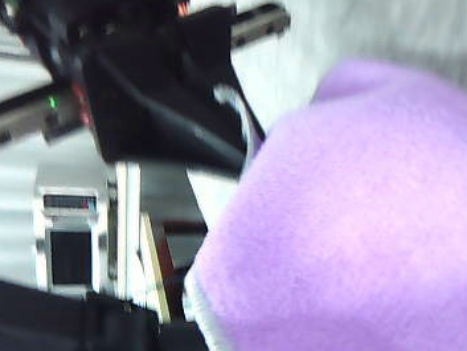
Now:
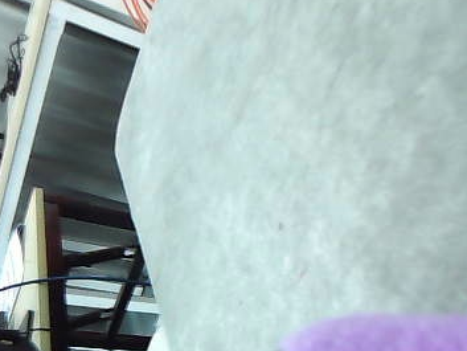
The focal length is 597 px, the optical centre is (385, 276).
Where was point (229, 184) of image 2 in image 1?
hidden
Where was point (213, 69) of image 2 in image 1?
hidden
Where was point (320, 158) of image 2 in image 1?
[278, 109]
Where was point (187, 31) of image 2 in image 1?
hidden
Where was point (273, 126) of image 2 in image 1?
[255, 99]
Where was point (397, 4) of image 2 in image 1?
out of view
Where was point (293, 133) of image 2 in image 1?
[264, 98]
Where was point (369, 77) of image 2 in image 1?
[291, 43]
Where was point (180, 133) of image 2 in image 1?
hidden
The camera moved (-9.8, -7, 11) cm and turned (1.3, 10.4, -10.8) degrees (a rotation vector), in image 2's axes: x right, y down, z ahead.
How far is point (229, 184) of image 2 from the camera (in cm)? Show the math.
Match in image 1: hidden, so can't triangulate
Depth ≈ 39.7 cm
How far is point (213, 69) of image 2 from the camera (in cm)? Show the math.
Match in image 1: hidden, so can't triangulate
Depth ≈ 45.6 cm
